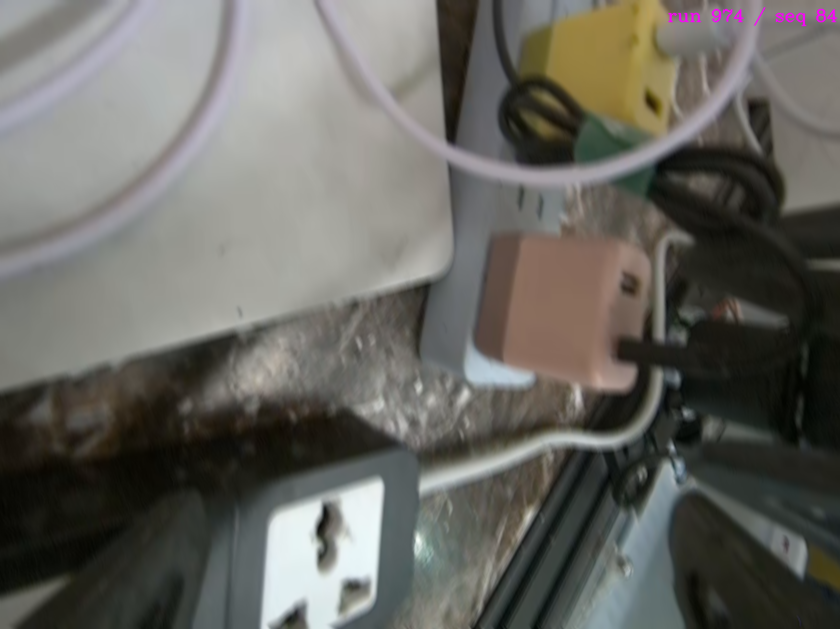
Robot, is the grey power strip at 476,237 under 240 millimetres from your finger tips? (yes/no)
Yes
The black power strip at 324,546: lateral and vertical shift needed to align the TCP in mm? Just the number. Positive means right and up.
[-28, -34]
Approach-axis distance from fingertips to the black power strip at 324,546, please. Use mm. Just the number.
17
